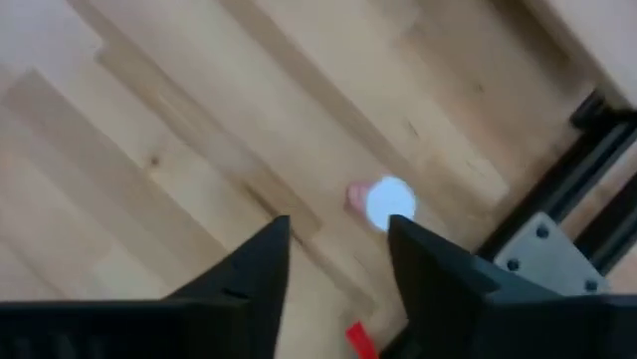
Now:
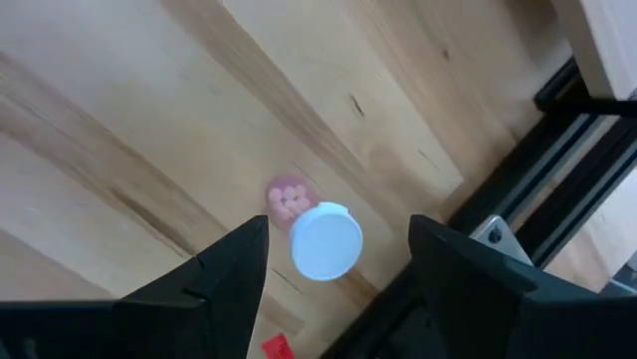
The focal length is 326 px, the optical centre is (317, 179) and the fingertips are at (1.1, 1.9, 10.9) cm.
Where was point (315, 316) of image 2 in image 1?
[383, 297]
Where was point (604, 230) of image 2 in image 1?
out of view
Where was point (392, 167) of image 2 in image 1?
[443, 174]
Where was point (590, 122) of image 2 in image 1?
[630, 130]
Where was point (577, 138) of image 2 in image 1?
[618, 145]
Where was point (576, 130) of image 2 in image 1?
[615, 138]
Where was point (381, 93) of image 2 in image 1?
[431, 119]
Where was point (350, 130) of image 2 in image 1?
[409, 147]
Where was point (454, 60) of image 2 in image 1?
[487, 91]
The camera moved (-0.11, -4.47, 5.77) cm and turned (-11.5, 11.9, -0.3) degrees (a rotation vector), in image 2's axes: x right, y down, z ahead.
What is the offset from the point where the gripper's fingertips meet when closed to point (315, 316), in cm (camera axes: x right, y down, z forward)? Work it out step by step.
In image 1: (383, 297)
Lens distortion: small
Without the rotation = (383, 297) rotated by (11.5, -11.9, 0.3) degrees = (312, 226)
Parallax in y = 226 − 316 = -90 px
Pixels from centre = 226 − 179 = 47 px
Depth = (focal length × move down − pixels from centre × move ahead) / parallax = (326 × (-4.47) − 47 × 5.77) / (-90) = (-1457.22 − 271.19) / (-90) = -1728.41 / (-90) = 19.2 cm
Right of the camera = (x − centre x) × depth / focal length = (315 − 317) × 19.2 / 326 = -0.1 cm
Down from the camera = (y − centre y) × depth / focal length = (316 − 179) × 19.2 / 326 = 8.1 cm
Offset = (right, down, depth) − fingertips = (-0.1, 8.1, 19.2) − (1.1, 1.9, 10.9) = (-1.2, 6.2, 8.3) cm
Is that point where the fingertips would close? no
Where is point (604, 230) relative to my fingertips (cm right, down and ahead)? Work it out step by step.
In image 1: out of view, so can't triangulate
Depth ≈ 24.4 cm
Right of the camera ≈ 21.8 cm
Down from the camera ≈ 3.9 cm
Offset = (right, down, depth) − fingertips = (21.8, 3.9, 24.4) − (1.1, 1.9, 10.9) = (20.7, 2.0, 13.5) cm
Is that point where the fingertips would close? no
